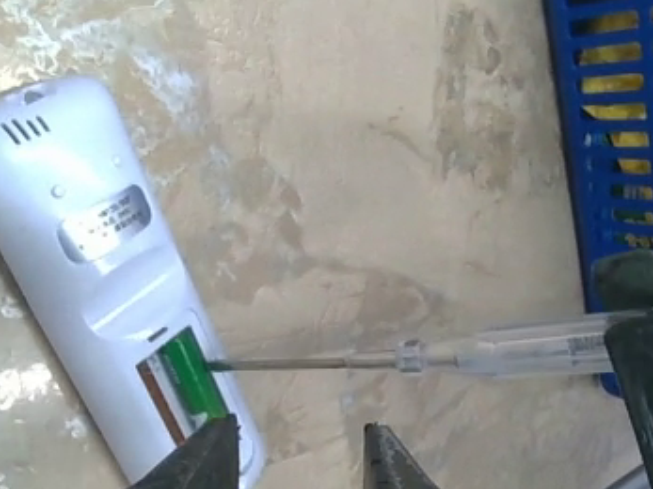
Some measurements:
* **depth of the point at (642, 352) (mm):** 148
* **farther of the point at (350, 469) and the point at (42, 49):** point at (350, 469)
* **the point at (254, 456) depth (from camera) (mm):** 244
* **camera range to the point at (388, 2) (mm):** 304
